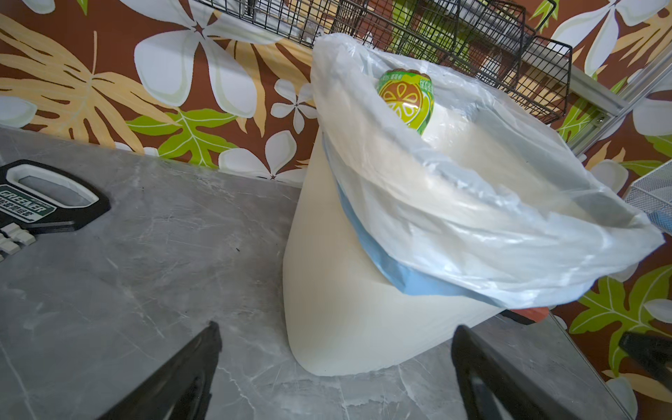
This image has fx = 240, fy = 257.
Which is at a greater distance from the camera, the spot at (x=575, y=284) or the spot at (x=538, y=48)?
the spot at (x=538, y=48)
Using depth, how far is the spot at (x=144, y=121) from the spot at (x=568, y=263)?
57.9 cm
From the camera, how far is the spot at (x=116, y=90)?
38.9 cm
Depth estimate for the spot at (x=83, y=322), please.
24.6 cm
